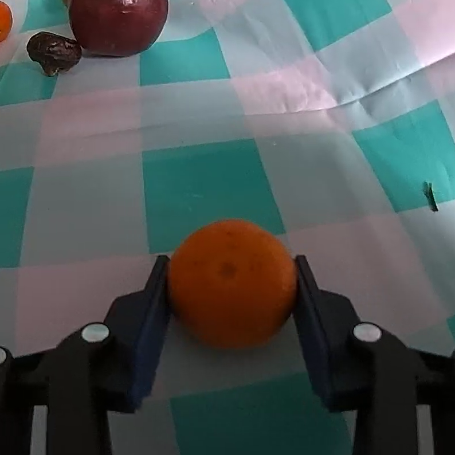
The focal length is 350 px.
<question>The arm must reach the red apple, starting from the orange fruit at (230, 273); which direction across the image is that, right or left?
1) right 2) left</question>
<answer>2</answer>
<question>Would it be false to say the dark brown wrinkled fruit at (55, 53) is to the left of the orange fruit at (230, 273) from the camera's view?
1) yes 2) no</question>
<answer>2</answer>
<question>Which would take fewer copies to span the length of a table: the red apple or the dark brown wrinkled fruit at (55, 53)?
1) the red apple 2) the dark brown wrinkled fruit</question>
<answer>1</answer>
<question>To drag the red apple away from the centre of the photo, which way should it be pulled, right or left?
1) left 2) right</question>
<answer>1</answer>
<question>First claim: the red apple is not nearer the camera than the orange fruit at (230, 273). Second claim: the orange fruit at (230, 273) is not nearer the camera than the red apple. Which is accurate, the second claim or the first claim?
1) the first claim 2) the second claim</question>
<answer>1</answer>
